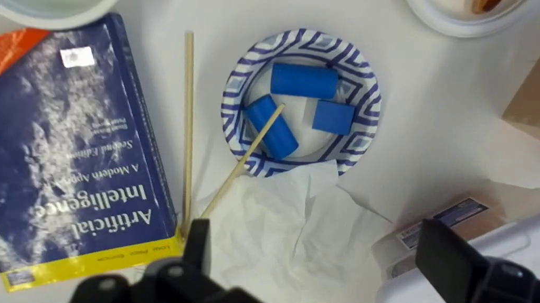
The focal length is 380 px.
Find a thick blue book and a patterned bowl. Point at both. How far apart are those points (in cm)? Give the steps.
Thick blue book: at (60, 158), depth ≈ 36.0 cm
Patterned bowl: at (232, 99), depth ≈ 36.0 cm
Difference in the image plane ≈ 17.0 cm
Depth difference = 36.0 - 36.0 = 0.0 cm
Total distance = √(difference in the image plane² + depth difference²) = √(17.0² + 0.0²) = 17.0 cm
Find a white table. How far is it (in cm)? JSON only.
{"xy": [405, 115], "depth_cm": 40.7}
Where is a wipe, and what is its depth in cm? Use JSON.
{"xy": [289, 235], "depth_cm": 44.8}
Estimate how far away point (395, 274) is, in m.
0.390
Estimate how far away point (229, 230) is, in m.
0.444
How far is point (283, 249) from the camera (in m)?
0.453
